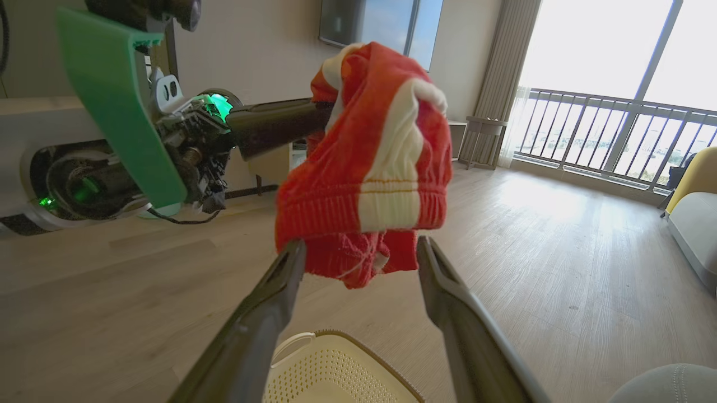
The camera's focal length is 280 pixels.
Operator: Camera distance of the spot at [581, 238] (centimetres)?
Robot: 158.6 centimetres
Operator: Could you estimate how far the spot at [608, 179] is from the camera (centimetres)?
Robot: 274.4 centimetres
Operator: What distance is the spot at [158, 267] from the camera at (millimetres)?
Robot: 964 millimetres
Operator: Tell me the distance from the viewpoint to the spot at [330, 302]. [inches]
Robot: 34.4 inches
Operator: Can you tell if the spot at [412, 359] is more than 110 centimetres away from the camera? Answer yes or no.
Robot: no
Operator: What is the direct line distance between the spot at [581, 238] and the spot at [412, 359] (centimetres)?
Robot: 145.3 centimetres
